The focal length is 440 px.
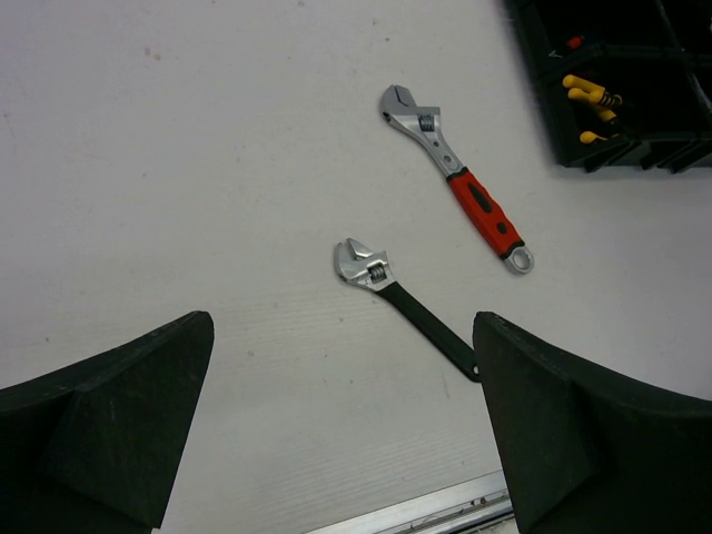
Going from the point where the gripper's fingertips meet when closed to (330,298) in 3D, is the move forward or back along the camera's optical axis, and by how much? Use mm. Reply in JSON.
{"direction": "forward", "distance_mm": 254}

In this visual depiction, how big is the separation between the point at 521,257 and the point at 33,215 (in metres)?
0.461

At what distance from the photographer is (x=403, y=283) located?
428mm

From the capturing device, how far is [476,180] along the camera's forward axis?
475 millimetres

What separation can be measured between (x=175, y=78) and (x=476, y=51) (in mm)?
366

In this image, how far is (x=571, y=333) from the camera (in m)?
0.464

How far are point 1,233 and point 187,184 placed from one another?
0.148m

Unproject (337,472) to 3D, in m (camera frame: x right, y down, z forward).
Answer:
(-0.018, 0.166, 0.361)

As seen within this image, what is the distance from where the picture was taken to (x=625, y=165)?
55.7 centimetres

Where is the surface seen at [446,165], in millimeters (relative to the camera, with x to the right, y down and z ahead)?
(96, -118, 473)

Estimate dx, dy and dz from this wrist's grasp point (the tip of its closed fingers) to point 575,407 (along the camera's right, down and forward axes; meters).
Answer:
(0.046, 0.009, -0.069)

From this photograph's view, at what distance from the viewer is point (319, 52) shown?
0.484 meters

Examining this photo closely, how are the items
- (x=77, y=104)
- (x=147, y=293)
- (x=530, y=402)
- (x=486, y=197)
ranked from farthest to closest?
(x=486, y=197) > (x=77, y=104) > (x=147, y=293) > (x=530, y=402)

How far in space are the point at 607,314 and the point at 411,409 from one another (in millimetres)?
262

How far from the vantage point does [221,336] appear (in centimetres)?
36.7

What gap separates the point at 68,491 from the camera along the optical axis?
0.253 feet

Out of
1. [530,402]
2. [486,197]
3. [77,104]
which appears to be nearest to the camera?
[530,402]

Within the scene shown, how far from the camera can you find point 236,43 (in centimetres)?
45.8

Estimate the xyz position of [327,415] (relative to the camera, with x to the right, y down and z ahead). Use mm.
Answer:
(-27, 122, 372)

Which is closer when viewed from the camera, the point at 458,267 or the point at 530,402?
the point at 530,402

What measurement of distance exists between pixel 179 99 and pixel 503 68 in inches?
15.61

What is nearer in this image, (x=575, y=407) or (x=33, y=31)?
(x=575, y=407)

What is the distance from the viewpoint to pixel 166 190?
15.38 inches

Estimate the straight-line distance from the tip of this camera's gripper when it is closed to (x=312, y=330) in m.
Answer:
0.246

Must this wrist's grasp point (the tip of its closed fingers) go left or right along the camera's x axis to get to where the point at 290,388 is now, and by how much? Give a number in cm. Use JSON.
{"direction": "left", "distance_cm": 5.2}

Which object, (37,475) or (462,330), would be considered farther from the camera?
(462,330)
